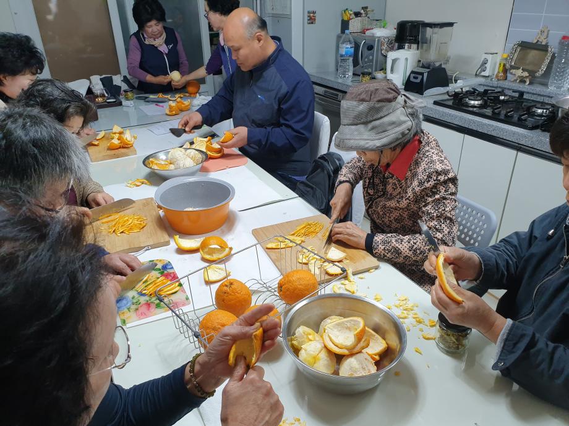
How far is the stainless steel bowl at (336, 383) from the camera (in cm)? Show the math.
Edges: (283, 341), (406, 341)
True size ≈ 29.6 cm
Size in pixels = 406 − 283 = 123 px
Focal length ≈ 390 px
Distance = focal length × true size / size in pixels = 390 × 29.6 / 123 = 93.9 cm
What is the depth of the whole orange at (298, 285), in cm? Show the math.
Edges: (279, 295), (315, 276)
True size ≈ 11.2 cm
Size in pixels = √((315 − 279)² + (295 − 276)²) = 41 px
Distance = focal length × true size / size in pixels = 390 × 11.2 / 41 = 106.5 cm
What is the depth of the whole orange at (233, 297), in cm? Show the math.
Edges: (236, 279), (236, 316)
True size ≈ 9.9 cm
Size in pixels = 316 − 279 = 37 px
Distance = focal length × true size / size in pixels = 390 × 9.9 / 37 = 104.4 cm
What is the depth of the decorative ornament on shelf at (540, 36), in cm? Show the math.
Edges: (544, 25), (544, 44)
True size ≈ 13.5 cm
Size in pixels = 44 − 25 = 19 px
Distance = focal length × true size / size in pixels = 390 × 13.5 / 19 = 277.1 cm
